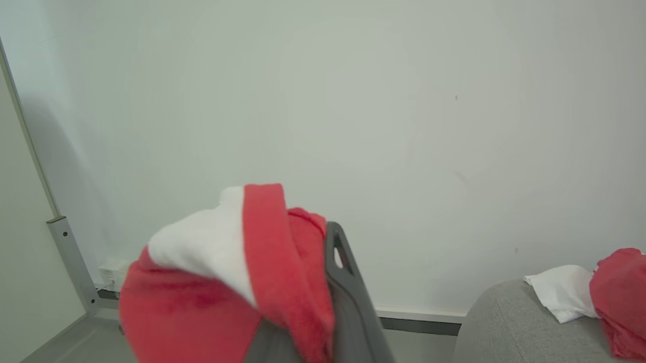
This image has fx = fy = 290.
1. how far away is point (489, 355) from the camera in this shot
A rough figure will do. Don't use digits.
thirty-three centimetres
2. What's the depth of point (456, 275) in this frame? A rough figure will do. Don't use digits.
sixty-seven centimetres
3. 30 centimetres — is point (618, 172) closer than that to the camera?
no
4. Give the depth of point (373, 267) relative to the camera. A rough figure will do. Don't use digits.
seventy-one centimetres
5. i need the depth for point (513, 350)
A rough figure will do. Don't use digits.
thirty-one centimetres
